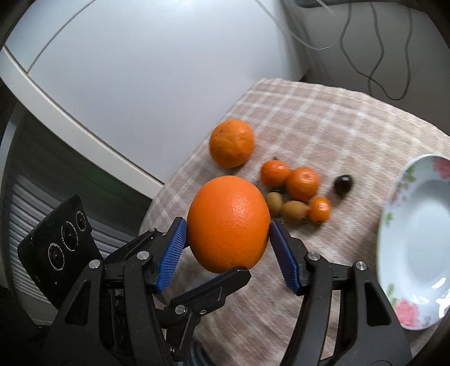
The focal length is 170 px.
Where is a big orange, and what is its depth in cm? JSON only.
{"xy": [228, 216], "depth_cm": 10.4}
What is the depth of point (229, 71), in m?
0.338
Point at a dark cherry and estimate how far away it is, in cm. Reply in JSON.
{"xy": [344, 182], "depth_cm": 15.1}
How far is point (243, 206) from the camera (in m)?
0.108
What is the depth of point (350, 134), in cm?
18.8
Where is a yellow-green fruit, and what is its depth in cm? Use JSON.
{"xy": [274, 200], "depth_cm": 18.6}
